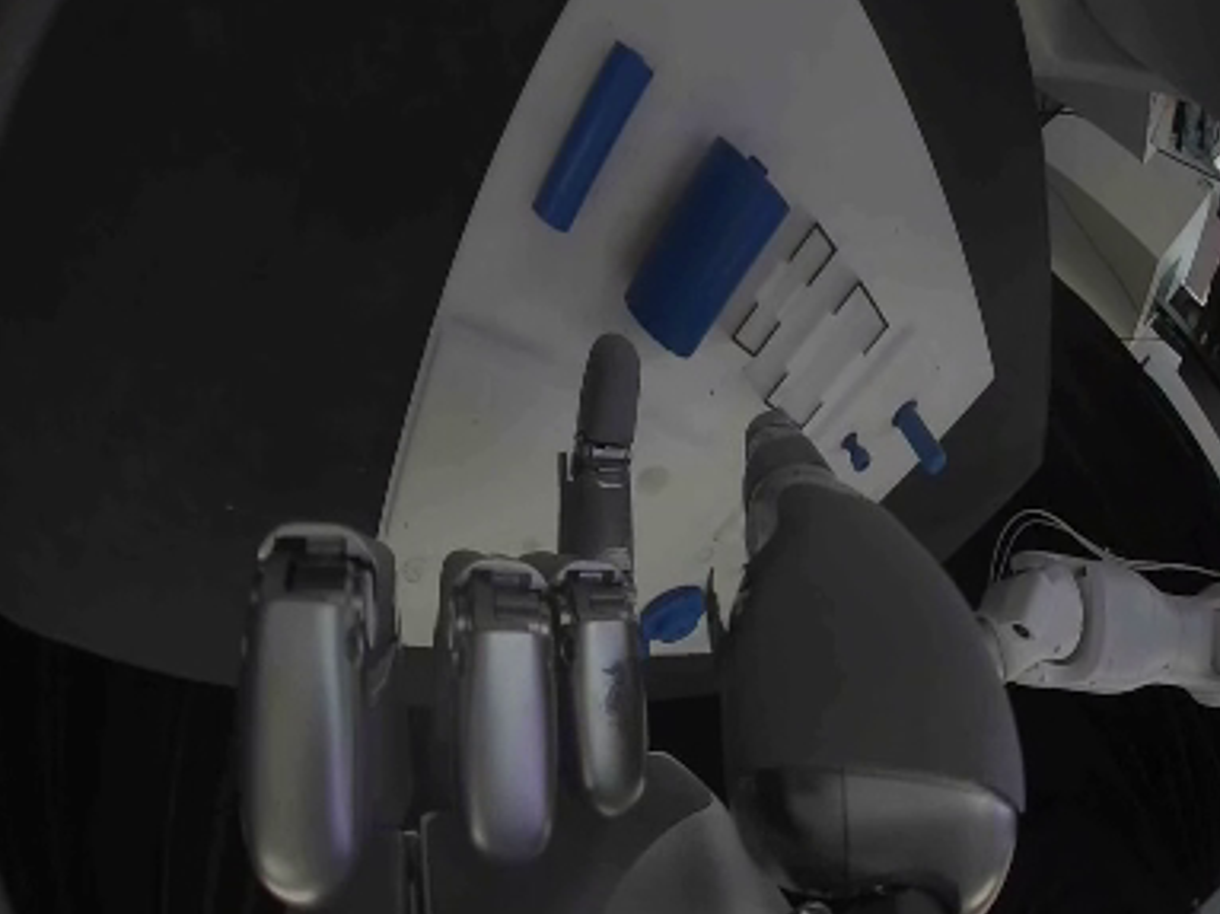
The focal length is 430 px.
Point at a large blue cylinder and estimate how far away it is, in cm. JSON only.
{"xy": [727, 211], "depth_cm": 12.4}
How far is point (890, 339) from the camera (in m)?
0.224
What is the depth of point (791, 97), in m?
0.125
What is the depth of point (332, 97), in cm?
8.7
